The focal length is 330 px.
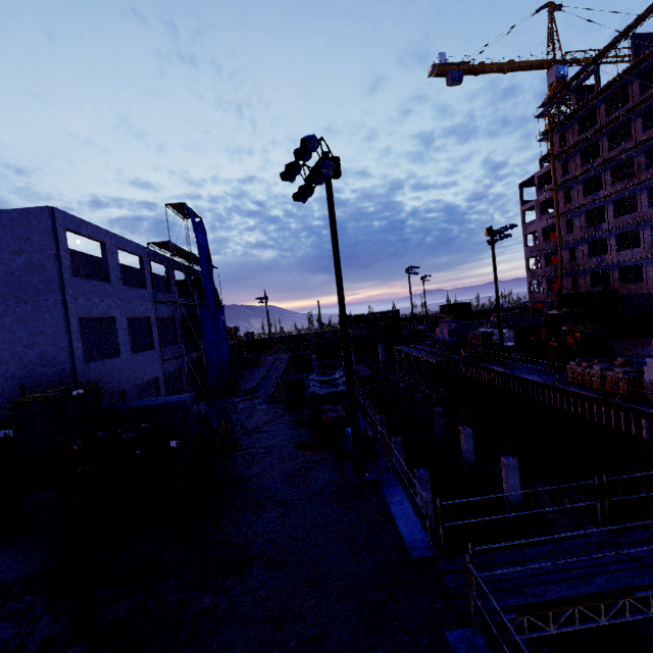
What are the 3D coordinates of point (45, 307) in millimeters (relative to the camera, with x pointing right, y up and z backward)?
(-12087, 812, -14039)

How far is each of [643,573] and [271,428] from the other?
14562 mm

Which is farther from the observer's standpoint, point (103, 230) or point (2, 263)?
point (103, 230)

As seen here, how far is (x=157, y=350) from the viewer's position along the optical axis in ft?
72.6

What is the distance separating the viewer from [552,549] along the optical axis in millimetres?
7379

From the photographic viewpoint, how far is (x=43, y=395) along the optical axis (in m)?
10.6

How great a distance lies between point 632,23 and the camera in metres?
33.9

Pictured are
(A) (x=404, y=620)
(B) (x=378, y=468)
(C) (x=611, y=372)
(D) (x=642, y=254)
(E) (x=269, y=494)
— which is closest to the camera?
(A) (x=404, y=620)

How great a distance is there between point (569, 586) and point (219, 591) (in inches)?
285

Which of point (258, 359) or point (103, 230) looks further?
point (258, 359)

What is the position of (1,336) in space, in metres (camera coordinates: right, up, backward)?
(-13.90, -0.41, -13.96)

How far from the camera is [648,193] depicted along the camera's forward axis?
3559 centimetres

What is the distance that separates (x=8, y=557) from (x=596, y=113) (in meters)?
65.7

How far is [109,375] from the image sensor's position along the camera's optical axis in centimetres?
1661

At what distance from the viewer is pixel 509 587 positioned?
21.4 ft

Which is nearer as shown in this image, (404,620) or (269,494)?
(404,620)

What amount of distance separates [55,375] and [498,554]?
1729 centimetres

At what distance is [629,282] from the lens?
4462cm

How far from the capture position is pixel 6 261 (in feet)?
45.6

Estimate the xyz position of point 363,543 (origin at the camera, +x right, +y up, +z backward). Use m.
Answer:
(0.95, -5.51, -8.30)

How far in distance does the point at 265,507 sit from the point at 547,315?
968 inches

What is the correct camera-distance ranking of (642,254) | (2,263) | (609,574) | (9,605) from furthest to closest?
(642,254)
(2,263)
(9,605)
(609,574)

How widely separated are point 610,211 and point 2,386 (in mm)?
57586
